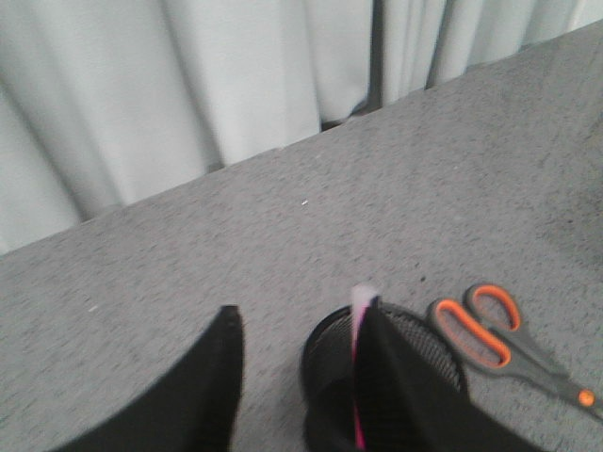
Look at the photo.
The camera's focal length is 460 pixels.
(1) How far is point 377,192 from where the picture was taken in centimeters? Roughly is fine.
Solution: Around 48 cm
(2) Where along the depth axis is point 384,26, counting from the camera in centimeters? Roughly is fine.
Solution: Around 55 cm
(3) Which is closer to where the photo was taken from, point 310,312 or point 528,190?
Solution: Point 310,312
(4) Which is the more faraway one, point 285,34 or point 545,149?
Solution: Point 545,149
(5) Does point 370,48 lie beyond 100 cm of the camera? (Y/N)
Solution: N
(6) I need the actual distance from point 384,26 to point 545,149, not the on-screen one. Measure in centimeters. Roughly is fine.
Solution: Around 23 cm
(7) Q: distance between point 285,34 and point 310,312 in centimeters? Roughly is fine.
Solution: Around 25 cm
